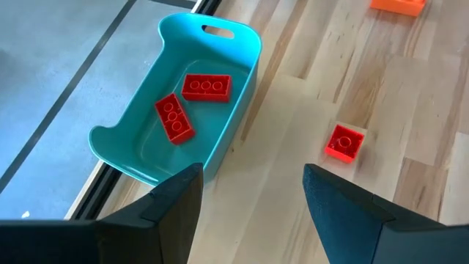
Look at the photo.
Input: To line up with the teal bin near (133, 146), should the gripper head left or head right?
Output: Left.
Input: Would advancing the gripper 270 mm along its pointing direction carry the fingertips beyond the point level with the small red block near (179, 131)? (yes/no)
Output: Yes.
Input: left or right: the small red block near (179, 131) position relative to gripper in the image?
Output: Left.
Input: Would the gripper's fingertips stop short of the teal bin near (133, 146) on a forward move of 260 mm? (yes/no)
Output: No.
